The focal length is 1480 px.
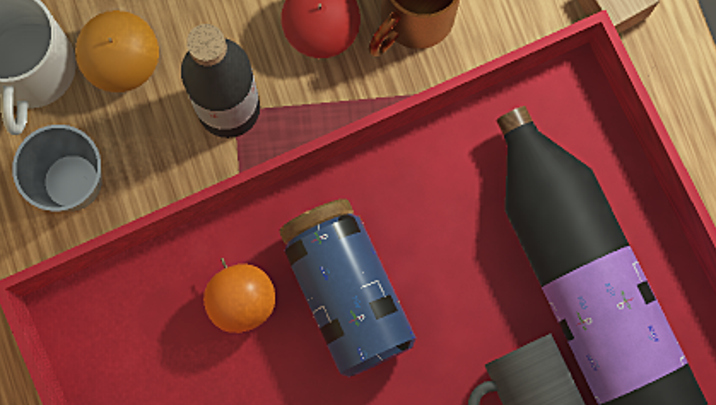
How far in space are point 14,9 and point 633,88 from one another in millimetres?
571

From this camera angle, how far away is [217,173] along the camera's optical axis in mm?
1393

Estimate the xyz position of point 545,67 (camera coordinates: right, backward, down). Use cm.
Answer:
(18.0, -140.9, -12.9)

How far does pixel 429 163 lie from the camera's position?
139.3 centimetres

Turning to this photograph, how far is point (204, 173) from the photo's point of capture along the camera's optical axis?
1.39 meters

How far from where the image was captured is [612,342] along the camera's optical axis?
128.2cm

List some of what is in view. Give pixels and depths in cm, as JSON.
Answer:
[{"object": "cup", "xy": [58, 168], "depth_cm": 138.8}, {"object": "mug", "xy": [12, 48], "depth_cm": 140.6}]

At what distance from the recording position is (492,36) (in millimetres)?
1416

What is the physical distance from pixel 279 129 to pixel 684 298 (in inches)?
16.20

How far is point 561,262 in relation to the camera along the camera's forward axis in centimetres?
129.8

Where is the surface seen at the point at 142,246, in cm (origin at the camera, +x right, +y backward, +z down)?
(-19.9, -137.8, 4.1)

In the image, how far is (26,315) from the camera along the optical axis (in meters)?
1.35

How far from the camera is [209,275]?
1.37 m
